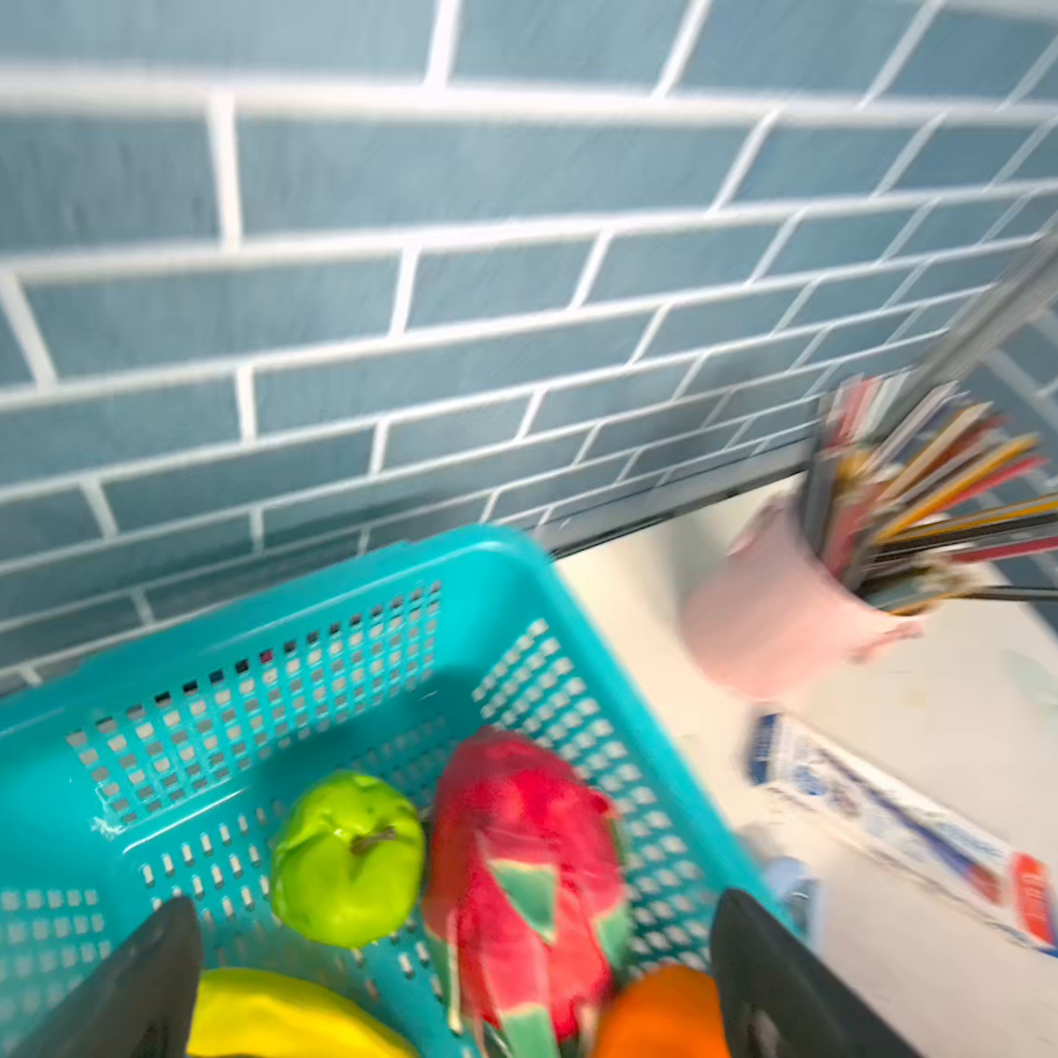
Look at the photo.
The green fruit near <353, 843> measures 6.1 cm across.
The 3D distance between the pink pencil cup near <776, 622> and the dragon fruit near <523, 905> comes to 22.4 cm.
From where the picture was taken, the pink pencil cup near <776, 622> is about 34.5 cm away.
